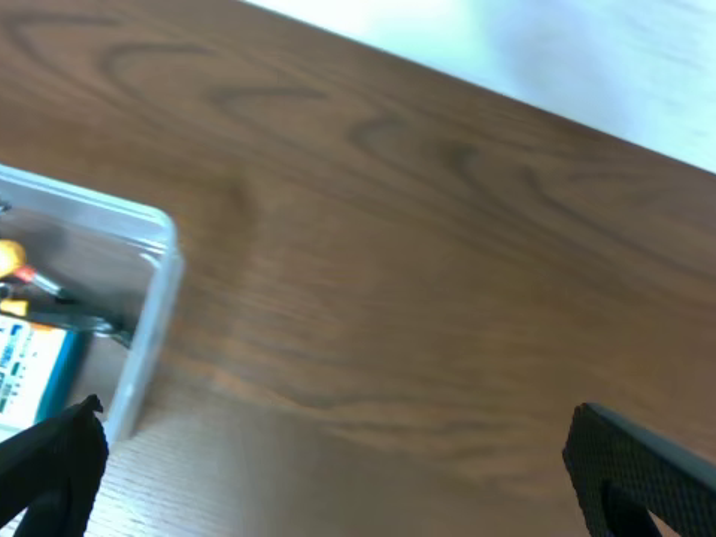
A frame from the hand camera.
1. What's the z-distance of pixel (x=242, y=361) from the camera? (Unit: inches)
about 15.8 in
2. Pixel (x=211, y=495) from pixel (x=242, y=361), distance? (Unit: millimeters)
about 107 mm
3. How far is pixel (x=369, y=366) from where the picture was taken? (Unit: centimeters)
about 41.8 cm
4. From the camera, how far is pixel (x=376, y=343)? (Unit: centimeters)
about 42.3 cm
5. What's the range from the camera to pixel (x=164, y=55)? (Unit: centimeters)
about 44.5 cm
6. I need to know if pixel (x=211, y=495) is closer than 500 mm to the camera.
yep
